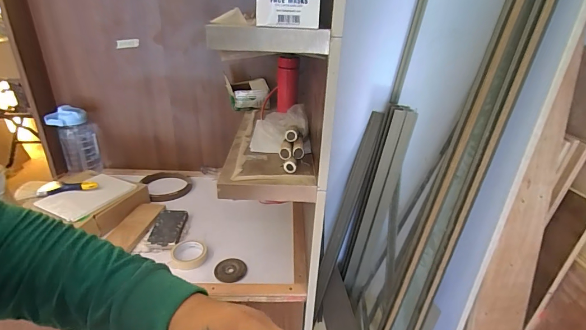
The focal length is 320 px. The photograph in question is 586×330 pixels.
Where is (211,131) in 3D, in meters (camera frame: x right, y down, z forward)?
(-0.312, -0.130, 1.230)

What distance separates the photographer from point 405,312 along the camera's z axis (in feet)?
3.408

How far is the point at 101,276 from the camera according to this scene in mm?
313

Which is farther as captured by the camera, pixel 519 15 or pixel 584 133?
pixel 584 133

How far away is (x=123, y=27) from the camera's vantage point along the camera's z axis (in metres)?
1.088

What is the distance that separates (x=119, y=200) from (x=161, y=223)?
0.570 ft

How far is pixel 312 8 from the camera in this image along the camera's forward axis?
1.614 feet

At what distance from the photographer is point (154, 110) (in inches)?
47.58

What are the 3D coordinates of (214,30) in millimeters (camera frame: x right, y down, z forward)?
(-129, -221, 527)

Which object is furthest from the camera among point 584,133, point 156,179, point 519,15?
point 156,179

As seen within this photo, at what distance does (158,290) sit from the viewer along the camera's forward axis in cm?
30.5

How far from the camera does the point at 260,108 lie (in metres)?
1.084

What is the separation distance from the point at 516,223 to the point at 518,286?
0.641 ft

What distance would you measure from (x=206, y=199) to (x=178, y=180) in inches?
6.98

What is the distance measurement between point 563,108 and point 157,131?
1.279 m

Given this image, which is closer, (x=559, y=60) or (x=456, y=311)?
(x=559, y=60)

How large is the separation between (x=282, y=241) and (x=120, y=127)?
78.4 centimetres

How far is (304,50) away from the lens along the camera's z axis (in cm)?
52.3

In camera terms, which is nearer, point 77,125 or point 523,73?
point 523,73

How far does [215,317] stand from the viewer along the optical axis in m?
0.278

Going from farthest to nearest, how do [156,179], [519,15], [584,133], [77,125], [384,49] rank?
1. [384,49]
2. [156,179]
3. [77,125]
4. [584,133]
5. [519,15]

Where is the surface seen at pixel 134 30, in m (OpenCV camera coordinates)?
(-0.544, -0.461, 1.105)

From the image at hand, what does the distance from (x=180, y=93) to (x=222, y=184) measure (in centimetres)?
67.0
